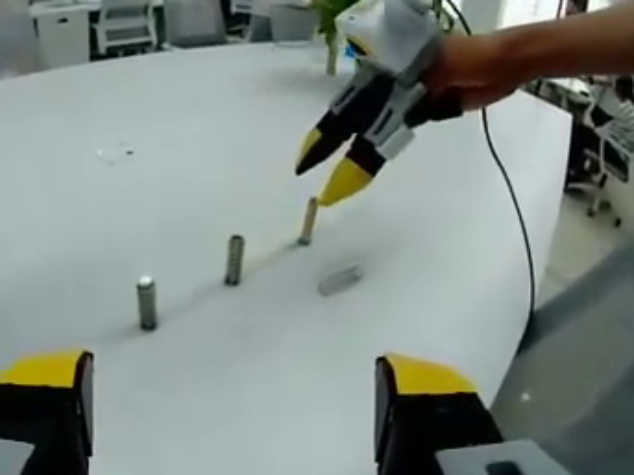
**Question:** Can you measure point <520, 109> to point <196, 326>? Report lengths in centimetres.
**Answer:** A string stretched from point <520, 109> to point <196, 326> would measure 142.9 cm.

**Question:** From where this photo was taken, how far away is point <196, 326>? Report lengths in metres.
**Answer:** Seen from the camera, point <196, 326> lies at a depth of 0.332 m.

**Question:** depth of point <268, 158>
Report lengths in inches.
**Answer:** Looking through the camera, point <268, 158> is about 24.0 in away.

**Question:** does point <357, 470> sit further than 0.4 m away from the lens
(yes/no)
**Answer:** No.

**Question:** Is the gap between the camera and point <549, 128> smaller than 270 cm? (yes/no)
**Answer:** Yes.

